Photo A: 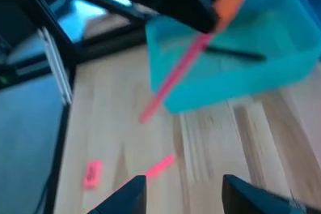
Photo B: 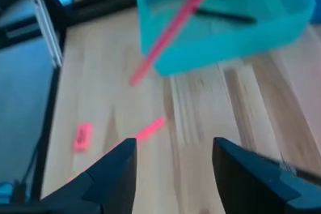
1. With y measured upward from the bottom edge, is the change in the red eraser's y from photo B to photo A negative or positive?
Negative.
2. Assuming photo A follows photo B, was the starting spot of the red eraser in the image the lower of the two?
No.
